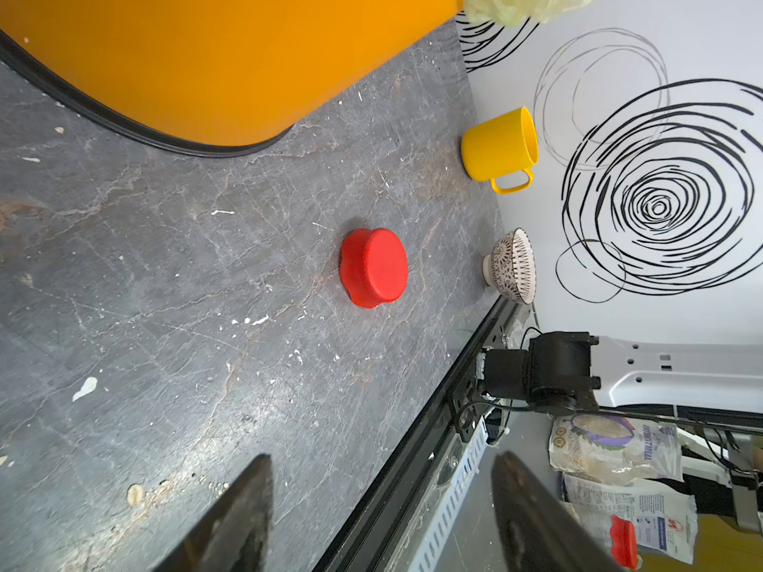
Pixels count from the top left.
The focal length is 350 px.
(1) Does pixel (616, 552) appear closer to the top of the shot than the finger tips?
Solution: No.
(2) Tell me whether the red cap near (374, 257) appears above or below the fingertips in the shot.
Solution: In the shot, the red cap near (374, 257) is above the fingertips.
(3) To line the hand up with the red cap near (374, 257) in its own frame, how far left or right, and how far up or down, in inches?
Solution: Move 0.3 in left and 1.7 in down.
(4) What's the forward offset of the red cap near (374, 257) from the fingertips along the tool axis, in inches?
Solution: 8.4 in along the approach axis.
